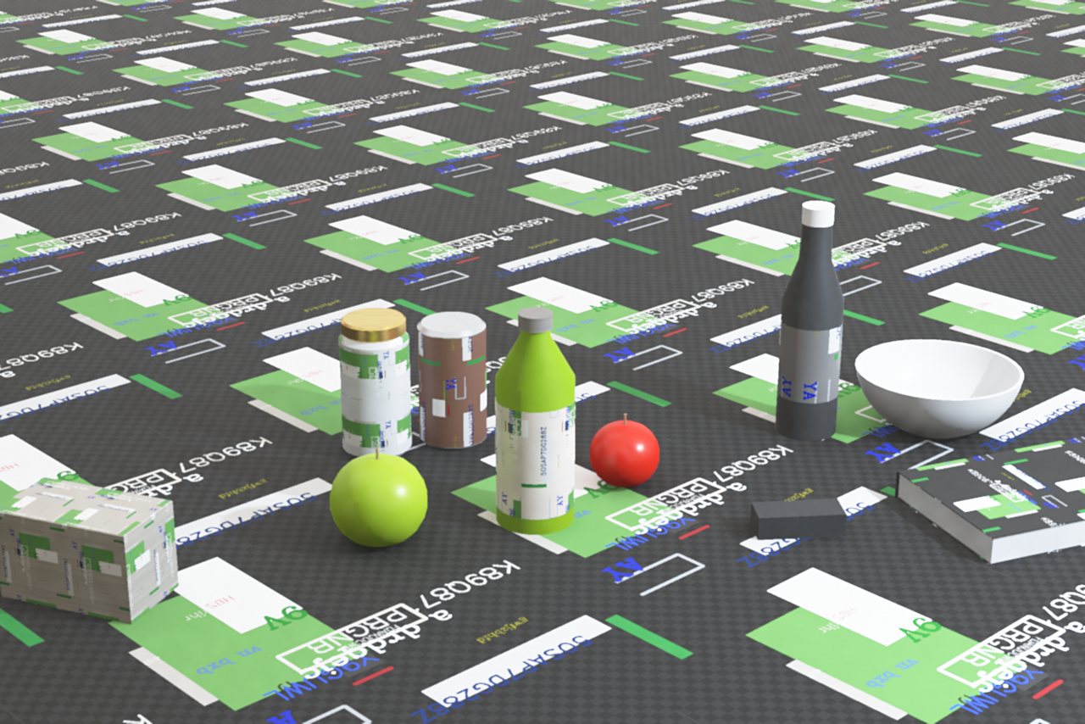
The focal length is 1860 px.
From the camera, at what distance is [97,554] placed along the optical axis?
1.462 m

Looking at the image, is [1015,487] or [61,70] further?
[61,70]

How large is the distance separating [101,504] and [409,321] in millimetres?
686

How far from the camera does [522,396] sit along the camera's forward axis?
158.0cm

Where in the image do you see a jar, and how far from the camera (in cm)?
[375,382], 173.5 cm

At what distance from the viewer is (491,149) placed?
2.860m

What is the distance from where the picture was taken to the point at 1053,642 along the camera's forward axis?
1.454 m

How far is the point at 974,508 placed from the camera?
1619 mm

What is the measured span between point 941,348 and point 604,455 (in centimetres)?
42.8

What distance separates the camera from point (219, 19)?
3.842 m

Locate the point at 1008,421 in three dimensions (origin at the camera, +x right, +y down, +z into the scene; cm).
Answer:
(46.8, 6.0, 186.6)

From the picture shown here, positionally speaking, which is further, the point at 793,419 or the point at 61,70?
the point at 61,70

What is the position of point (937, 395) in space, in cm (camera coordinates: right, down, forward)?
(40.5, 3.4, 190.0)

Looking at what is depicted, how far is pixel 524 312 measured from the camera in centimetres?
158.9

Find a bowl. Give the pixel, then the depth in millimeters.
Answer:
[939,381], 1906 millimeters

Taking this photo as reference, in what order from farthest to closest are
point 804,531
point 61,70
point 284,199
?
point 61,70, point 284,199, point 804,531

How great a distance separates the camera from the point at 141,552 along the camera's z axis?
4.836 ft

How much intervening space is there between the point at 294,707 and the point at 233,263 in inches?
41.86

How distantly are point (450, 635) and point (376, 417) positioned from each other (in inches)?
13.41
